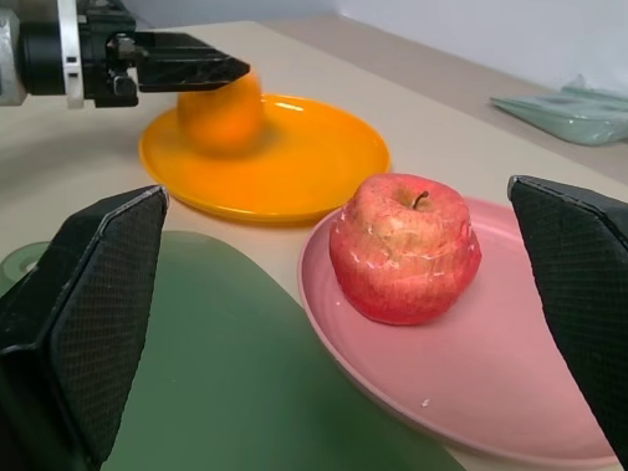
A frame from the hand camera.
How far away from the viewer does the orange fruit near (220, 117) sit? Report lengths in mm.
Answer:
Around 381 millimeters.
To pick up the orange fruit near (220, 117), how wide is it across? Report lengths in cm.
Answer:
About 7.1 centimeters across.
